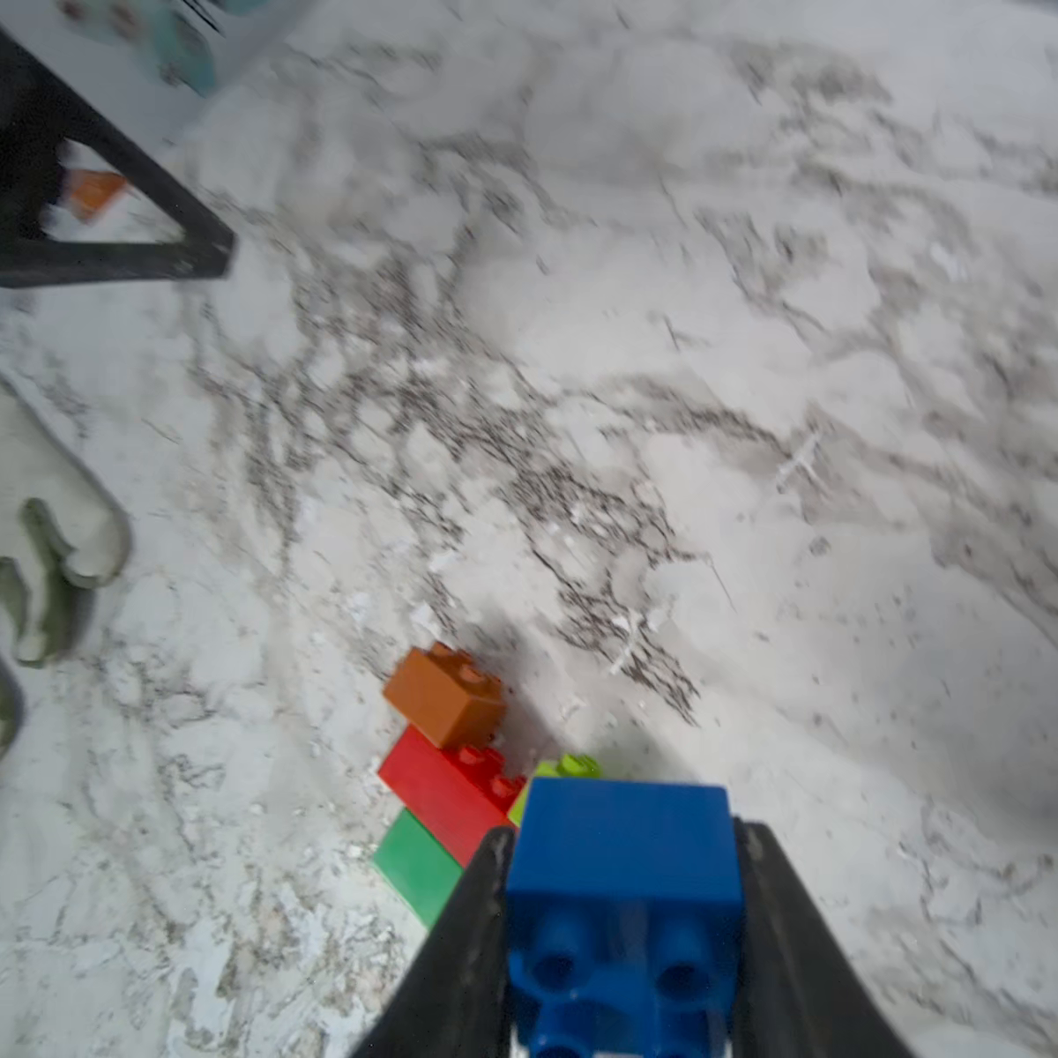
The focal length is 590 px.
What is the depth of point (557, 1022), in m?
0.079
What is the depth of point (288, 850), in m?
0.237
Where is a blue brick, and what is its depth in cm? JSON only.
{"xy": [627, 872], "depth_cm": 7.7}
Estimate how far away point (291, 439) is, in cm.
31.3
